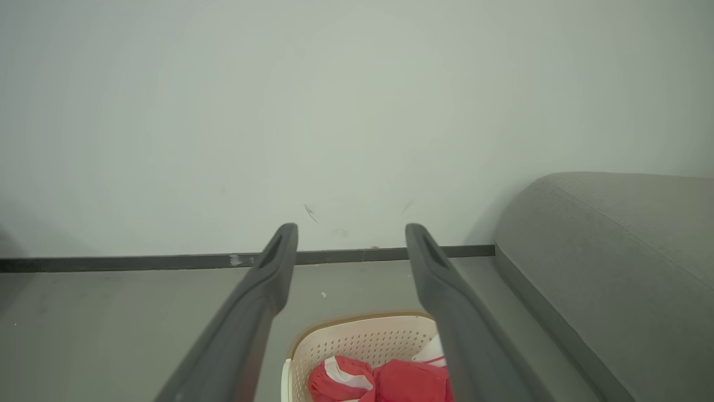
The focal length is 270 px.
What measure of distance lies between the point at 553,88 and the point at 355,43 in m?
0.460

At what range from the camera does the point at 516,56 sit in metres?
0.559

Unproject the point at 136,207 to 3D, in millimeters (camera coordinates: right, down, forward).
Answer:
(-479, 30, 588)

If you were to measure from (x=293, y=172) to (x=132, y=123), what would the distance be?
311 millimetres

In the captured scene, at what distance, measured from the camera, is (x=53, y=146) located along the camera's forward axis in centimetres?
49.2

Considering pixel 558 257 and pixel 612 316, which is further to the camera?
pixel 558 257

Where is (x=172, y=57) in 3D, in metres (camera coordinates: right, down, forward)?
(-0.315, -0.233, 0.459)

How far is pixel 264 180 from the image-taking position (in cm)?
61.1

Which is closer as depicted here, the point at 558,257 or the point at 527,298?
the point at 558,257

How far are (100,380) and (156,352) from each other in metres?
0.090

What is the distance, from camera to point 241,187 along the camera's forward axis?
612 millimetres

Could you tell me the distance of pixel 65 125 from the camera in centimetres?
48.0

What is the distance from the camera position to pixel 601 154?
73.4cm

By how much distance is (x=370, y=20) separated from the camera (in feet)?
1.593

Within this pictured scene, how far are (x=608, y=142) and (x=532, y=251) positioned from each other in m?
0.391

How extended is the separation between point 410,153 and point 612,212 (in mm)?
403

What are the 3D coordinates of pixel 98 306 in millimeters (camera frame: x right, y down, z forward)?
(-551, 242, 562)

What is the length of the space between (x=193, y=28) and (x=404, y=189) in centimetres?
53.0

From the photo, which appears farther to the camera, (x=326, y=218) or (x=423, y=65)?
(x=326, y=218)

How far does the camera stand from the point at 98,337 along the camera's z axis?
50.8 cm

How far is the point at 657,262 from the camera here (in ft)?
1.364
